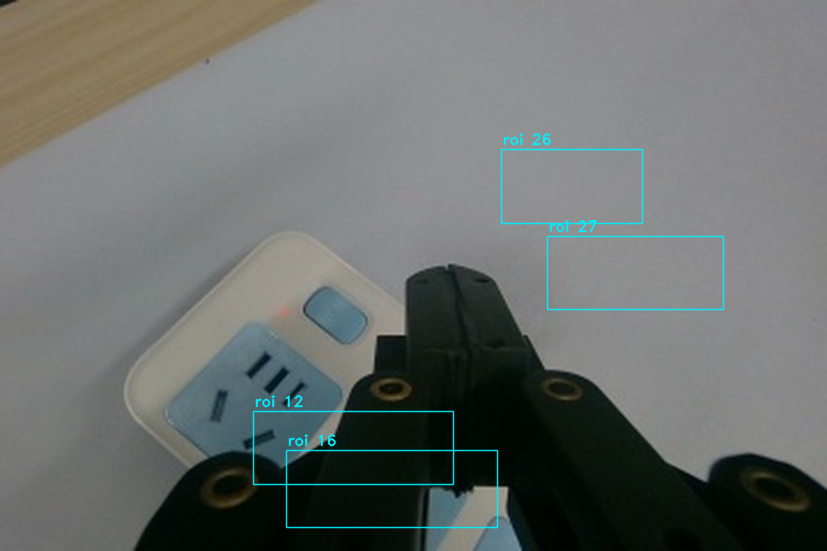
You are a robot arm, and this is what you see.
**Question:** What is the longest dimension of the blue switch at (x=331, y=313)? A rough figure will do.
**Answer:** 2 cm

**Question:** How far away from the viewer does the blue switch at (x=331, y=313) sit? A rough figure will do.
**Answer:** 15 cm

